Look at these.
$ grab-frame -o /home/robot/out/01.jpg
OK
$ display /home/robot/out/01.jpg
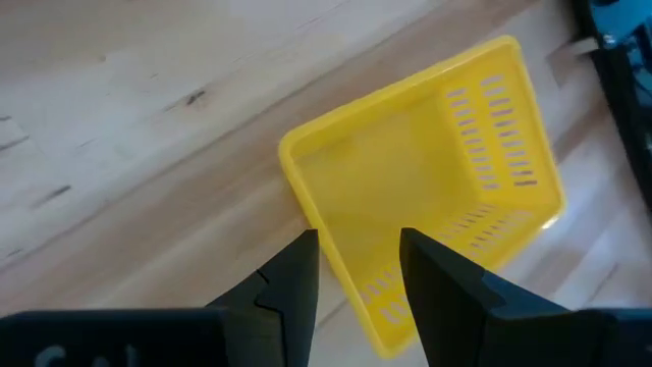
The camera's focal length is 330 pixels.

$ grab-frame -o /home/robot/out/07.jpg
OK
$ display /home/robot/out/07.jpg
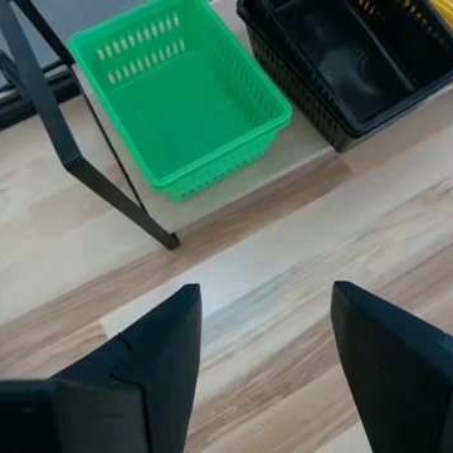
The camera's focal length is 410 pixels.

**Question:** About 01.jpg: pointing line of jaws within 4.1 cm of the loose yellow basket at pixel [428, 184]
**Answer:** no

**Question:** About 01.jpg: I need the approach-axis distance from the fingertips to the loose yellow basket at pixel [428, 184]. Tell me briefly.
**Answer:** Roughly 12.1 cm.

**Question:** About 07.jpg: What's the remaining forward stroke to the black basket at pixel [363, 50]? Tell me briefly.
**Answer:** 30.9 cm forward.

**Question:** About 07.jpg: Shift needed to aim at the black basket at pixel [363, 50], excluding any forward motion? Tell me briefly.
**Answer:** 11.2 cm right and 8.3 cm up, roughly.

